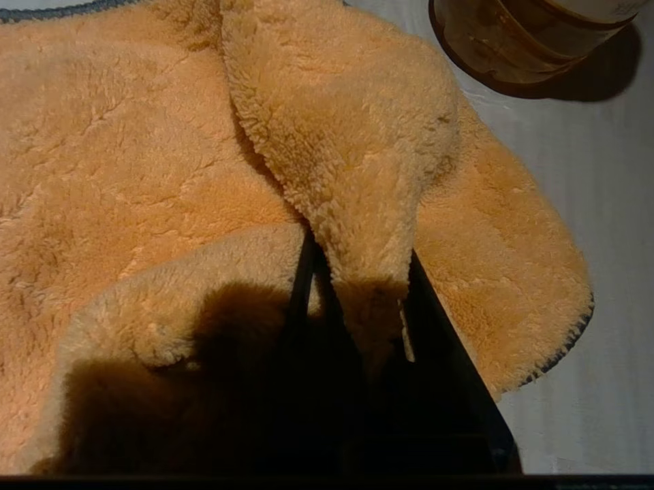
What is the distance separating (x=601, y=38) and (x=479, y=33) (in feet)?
0.126

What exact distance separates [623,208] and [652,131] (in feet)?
0.135

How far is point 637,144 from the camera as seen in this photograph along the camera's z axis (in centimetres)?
16.8

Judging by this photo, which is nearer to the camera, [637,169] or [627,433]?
[627,433]

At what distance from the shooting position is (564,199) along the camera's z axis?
0.152 metres

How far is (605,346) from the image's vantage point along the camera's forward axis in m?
0.139

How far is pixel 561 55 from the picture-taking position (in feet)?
0.489

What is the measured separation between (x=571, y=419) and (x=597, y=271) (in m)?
0.050

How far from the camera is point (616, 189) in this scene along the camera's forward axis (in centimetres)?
15.9

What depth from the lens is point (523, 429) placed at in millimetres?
125

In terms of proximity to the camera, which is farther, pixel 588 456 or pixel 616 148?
pixel 616 148

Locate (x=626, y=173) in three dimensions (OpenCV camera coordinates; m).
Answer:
(0.111, -0.027, 0.163)

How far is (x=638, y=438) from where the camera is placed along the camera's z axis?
0.132m

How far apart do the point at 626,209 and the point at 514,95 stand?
0.188 feet

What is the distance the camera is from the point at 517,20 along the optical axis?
0.466 ft

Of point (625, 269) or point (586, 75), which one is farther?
point (586, 75)

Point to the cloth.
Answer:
(355,205)

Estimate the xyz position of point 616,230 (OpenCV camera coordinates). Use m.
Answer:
(0.101, -0.005, 0.154)
